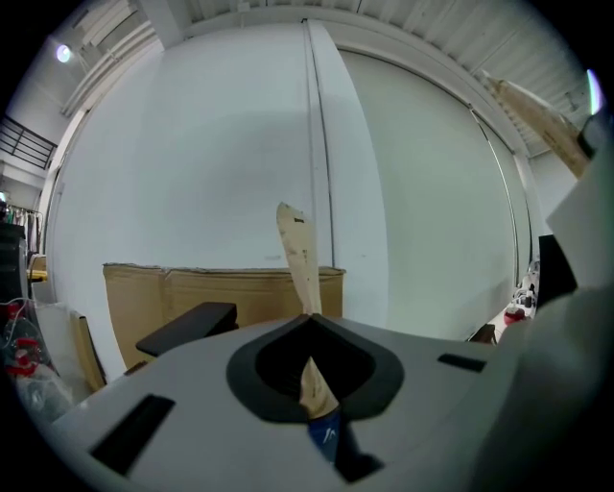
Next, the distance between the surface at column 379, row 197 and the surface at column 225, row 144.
0.333 m.
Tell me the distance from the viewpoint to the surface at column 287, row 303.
0.197 m.
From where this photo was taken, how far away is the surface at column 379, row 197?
0.239 m.
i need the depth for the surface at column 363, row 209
0.236 m.
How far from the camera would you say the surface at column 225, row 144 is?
0.250 m.
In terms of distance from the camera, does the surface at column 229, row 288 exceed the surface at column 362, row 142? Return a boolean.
False
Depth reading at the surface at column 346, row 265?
0.226 m.
